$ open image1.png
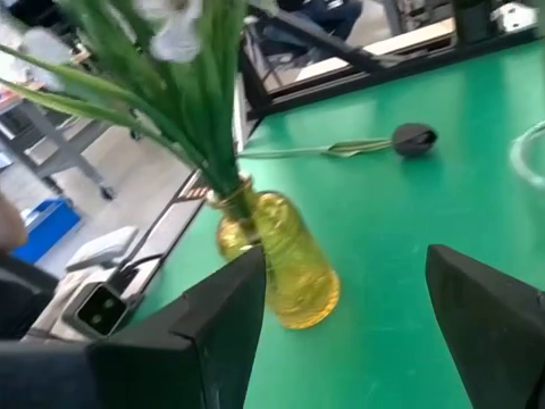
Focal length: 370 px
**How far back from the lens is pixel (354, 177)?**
40.9 cm.

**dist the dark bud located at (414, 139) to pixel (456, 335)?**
31.2 cm.

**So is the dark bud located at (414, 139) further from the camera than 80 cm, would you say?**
No.

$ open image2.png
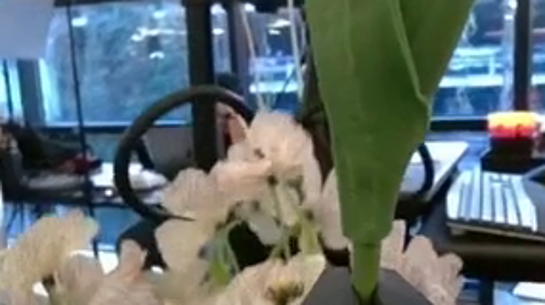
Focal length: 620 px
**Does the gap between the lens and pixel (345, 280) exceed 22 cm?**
No.

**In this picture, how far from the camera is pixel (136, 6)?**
424.1 cm.

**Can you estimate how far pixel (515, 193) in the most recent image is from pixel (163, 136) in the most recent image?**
187.1 cm.

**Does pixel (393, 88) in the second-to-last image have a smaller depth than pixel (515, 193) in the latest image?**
Yes.

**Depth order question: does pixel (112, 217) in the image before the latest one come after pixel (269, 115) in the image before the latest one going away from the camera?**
Yes.

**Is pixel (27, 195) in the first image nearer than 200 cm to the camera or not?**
No.

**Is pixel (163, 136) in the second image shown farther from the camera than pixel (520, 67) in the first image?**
Yes.

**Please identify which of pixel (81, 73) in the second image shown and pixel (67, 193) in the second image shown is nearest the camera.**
Pixel (67, 193) in the second image shown.

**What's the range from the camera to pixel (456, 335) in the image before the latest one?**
8.3 cm.

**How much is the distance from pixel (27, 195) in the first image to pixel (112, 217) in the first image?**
119.1 cm.

